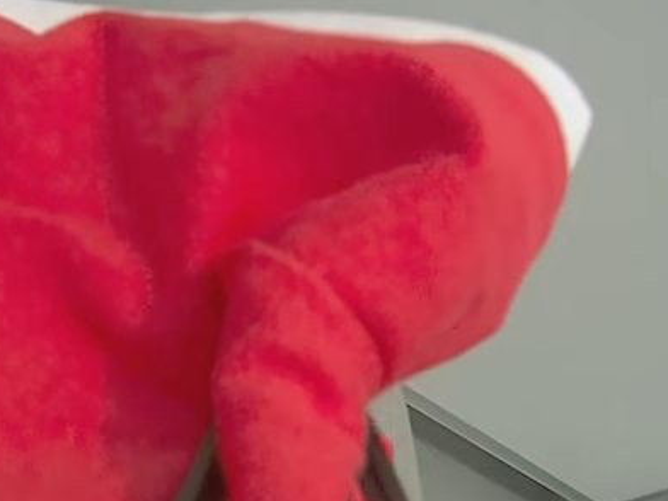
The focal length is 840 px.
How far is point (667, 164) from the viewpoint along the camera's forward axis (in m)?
0.548

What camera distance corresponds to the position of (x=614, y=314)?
2.054 feet

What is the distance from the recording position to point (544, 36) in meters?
0.489

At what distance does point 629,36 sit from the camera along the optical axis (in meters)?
0.485

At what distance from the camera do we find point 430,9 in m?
0.482

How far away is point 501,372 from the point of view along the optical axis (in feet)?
2.314

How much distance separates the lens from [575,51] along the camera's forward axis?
49.5cm
